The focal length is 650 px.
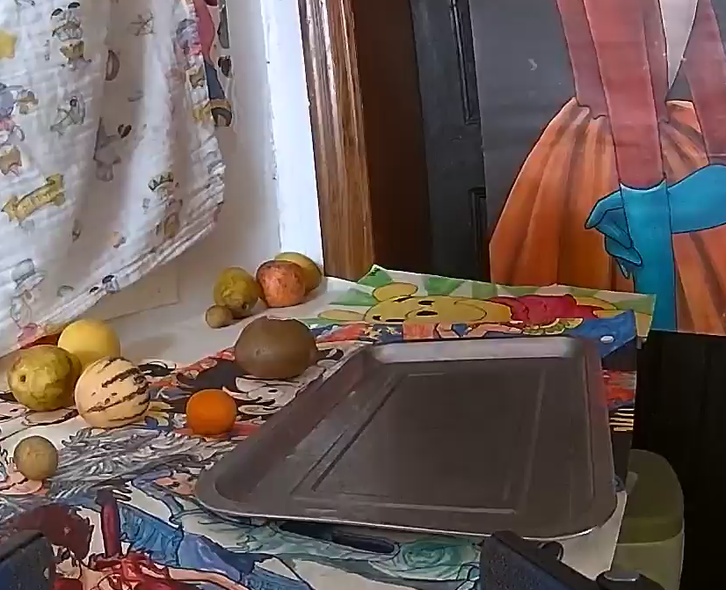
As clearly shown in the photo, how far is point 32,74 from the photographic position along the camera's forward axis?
1.696 feet

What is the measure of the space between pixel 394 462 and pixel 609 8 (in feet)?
2.705

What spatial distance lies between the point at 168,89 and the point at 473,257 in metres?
0.562

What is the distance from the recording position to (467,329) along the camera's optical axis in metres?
0.580

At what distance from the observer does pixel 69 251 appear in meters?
0.580

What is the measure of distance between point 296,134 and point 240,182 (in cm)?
11.0

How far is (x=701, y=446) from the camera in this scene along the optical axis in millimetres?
947

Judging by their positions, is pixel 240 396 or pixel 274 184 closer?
pixel 240 396

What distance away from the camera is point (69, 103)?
1.830 feet

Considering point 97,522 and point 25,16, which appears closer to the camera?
point 97,522

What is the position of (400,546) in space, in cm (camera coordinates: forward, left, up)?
(27.1, -1.8, -10.8)

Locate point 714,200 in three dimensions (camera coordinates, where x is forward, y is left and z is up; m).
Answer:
(0.874, -0.524, 0.152)

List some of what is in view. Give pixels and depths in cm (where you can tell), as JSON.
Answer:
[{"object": "flat grey metal tray", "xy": [594, 477], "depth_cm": 29.2}, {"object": "brownish-green fruit", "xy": [275, 346], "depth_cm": 51.0}, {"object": "small olive-green fruit", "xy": [36, 456], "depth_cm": 33.8}, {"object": "plain yellow fruit", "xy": [89, 342]}, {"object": "green-yellow fruit", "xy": [42, 377], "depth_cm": 44.6}, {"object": "small orange fruit", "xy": [212, 412], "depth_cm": 41.0}]

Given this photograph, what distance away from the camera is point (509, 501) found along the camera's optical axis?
0.303m

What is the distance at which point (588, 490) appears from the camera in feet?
0.967

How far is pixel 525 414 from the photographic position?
0.410m

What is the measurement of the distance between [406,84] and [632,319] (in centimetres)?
59.7

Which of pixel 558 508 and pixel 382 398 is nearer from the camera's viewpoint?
pixel 558 508
